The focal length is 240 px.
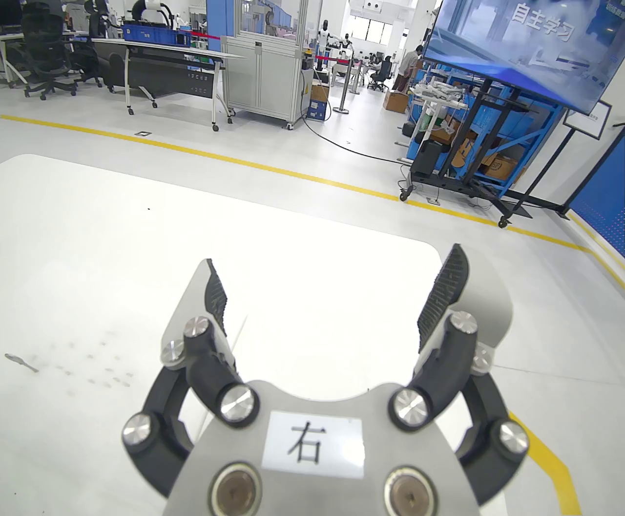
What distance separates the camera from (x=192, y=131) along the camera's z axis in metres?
2.555

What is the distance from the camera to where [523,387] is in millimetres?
968

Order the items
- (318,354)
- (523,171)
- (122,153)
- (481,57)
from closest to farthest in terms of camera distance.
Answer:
(318,354), (481,57), (122,153), (523,171)

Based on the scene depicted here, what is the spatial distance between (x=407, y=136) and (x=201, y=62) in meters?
3.121

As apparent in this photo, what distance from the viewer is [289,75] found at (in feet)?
9.226

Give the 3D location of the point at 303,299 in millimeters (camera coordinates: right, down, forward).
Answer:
(-17, 87, 336)

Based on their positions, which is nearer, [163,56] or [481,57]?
[481,57]

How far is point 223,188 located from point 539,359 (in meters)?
2.249

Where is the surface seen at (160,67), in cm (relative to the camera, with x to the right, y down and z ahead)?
(-187.0, -204.4, 262.9)

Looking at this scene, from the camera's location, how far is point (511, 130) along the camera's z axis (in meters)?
2.210

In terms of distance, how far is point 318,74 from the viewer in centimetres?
378.6

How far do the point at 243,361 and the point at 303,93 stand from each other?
3620 mm

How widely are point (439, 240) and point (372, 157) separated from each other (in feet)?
4.991

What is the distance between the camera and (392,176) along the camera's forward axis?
2500 mm

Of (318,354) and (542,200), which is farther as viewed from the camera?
(542,200)

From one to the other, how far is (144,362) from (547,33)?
258.2 cm

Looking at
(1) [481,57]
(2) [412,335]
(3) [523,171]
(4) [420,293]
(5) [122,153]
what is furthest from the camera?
(3) [523,171]

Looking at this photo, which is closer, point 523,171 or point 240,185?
point 240,185

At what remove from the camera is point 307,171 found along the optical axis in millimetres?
2281

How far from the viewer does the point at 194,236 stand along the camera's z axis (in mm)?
387

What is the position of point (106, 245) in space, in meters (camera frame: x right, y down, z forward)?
(-0.326, 0.011, 0.339)

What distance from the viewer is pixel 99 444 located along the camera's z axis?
0.586 ft

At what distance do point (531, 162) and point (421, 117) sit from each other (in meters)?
1.389
